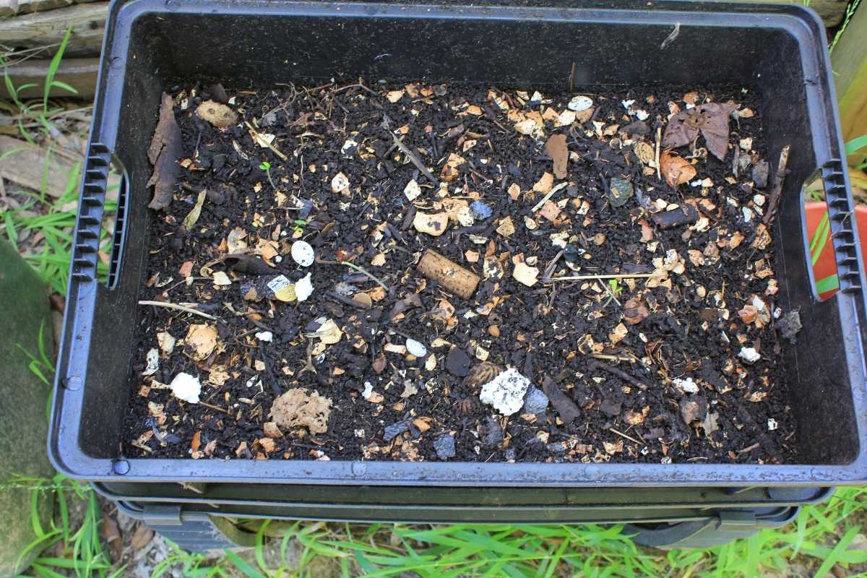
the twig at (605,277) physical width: 3 millimetres.
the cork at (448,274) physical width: 19 millimetres.
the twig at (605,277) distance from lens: 776 millimetres.
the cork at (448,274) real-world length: 44 millimetres.
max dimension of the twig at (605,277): 87 millimetres.
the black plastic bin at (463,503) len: 487 millimetres.
